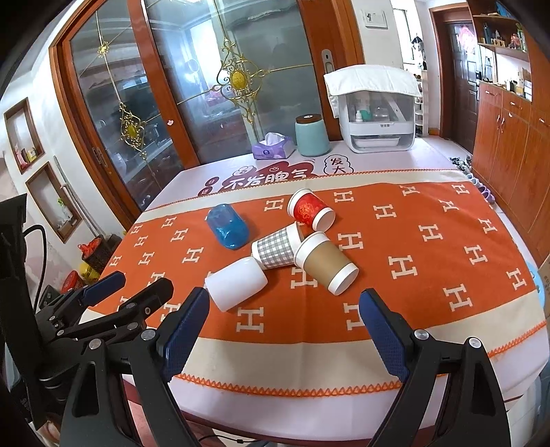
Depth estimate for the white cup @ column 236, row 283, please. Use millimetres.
324 mm

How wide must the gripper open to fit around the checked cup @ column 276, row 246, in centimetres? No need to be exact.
8 cm

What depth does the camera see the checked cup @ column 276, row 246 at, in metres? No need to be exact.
0.35 m

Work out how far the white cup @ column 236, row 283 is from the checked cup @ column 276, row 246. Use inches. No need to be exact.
4 in

